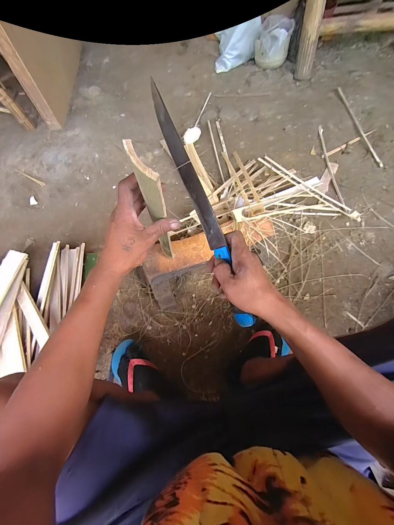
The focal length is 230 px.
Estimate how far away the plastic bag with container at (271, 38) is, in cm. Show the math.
Edges: (279, 14), (266, 69)
Physical span across the line of sight ≈ 27.3 cm
Span in pixels = √((279 − 266)² + (69 − 14)²) = 57 px
Distance from the camera = focal length × physical span ÷ span in pixels = 230 × 27.3 ÷ 57 = 110.2 cm
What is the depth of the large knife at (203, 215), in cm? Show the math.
Edges: (151, 77), (248, 326)
Physical span across the line of sight ≈ 41.1 cm
Span in pixels = √((248 − 151)² + (326 − 77)²) = 267 px
Distance from the camera = focal length × physical span ÷ span in pixels = 230 × 41.1 ÷ 267 = 35.4 cm
